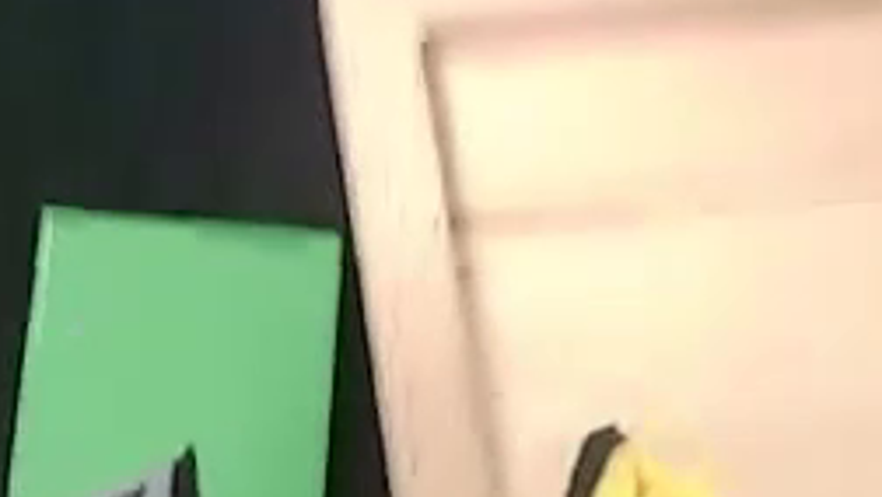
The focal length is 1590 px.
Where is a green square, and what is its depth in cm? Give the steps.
Pixel: (176, 365)
Edges: (21, 359), (335, 387)
Span in the image = sqrt((335 - 21)^2 + (387 - 359)^2) = 315 px
True span: about 3.5 cm
Depth = focal length * true span / span in the image = 1590 * 3.5 / 315 = 17.7 cm
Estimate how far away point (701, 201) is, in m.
0.192
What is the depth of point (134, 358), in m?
0.179
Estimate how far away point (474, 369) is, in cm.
18.5
